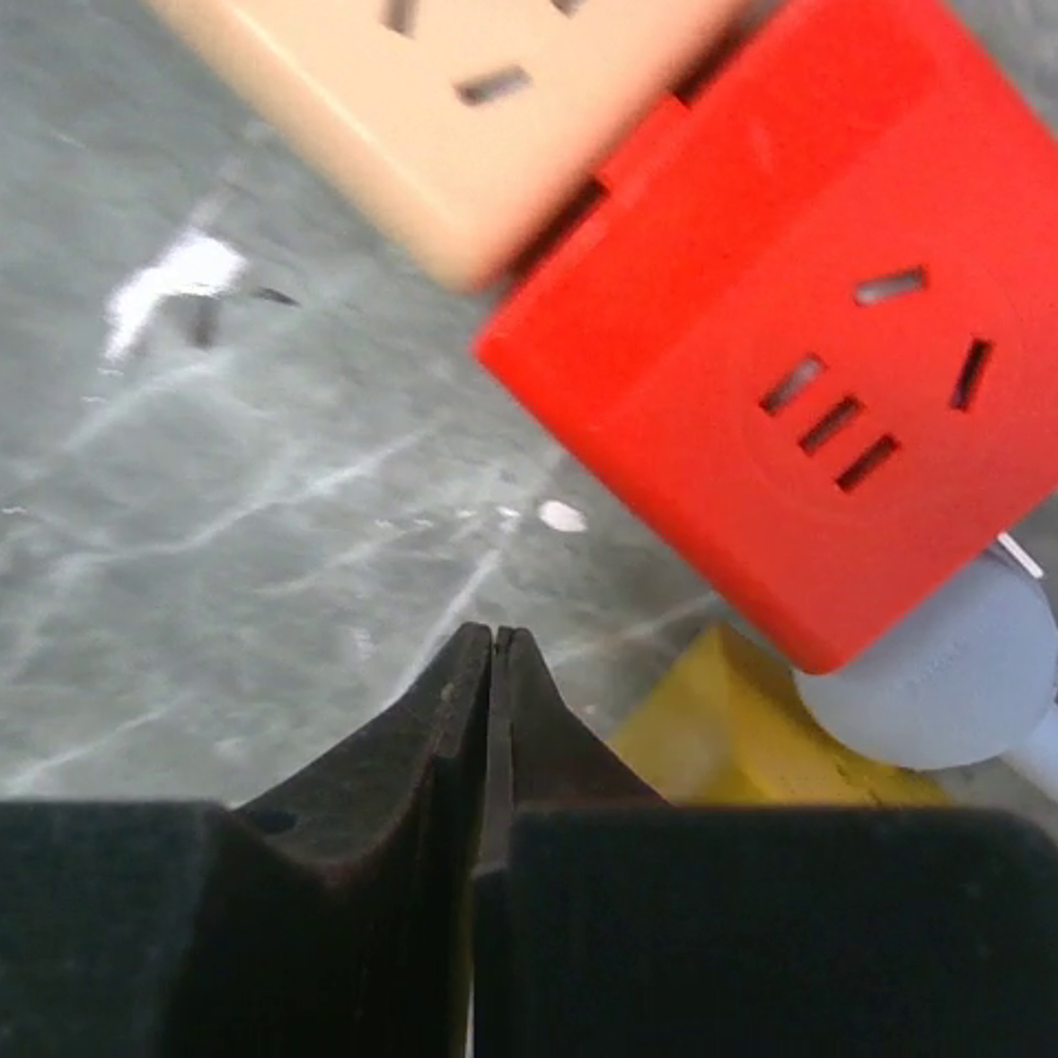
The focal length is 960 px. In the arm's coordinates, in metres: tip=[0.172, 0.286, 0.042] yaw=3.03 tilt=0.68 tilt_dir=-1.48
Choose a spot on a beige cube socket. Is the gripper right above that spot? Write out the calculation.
Beige cube socket: at (455, 104)
Going straight down, the gripper lands at: (525, 590)
Error right in the picture ≈ 0.003 m
Error up in the picture ≈ 0.073 m
Picture right, in the arm's axes = (cos(yaw), sin(yaw)) = (cos(3.03), sin(3.03)) = (-0.994, 0.111)
Picture up, in the arm's axes = (-sin(yaw), cos(yaw)) = (-0.111, -0.994)
Move = error right × picture right + error up × picture up = 0.003 × (-0.994, 0.111) + 0.073 × (-0.111, -0.994) = (-0.011, -0.072) m
Target = tip + move = (0.172, 0.286) + (-0.011, -0.072) = (0.161, 0.214) m
Length of the move = √((-0.011)² + (-0.072)²) = 0.073 m
Lined up (within 0.02 m)? 0.073 ≥ 0.02, so no
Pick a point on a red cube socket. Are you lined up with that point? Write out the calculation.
Red cube socket: at (851, 320)
Going straight down, the gripper lands at: (525, 590)
Error right in the picture ≈ 0.046 m
Error up in the picture ≈ 0.049 m
Picture right, in the arm's axes = (cos(yaw), sin(yaw)) = (cos(3.03), sin(3.03)) = (-0.994, 0.111)
Picture up, in the arm's axes = (-sin(yaw), cos(yaw)) = (-0.111, -0.994)
Move = error right × picture right + error up × picture up = 0.046 × (-0.994, 0.111) + 0.049 × (-0.111, -0.994) = (-0.051, -0.044) m
Target = tip + move = (0.172, 0.286) + (-0.051, -0.044) = (0.121, 0.242) m
Length of the move = √((-0.051)² + (-0.044)²) = 0.067 m
Lined up (within 0.02 m)? 0.067 ≥ 0.02, so no
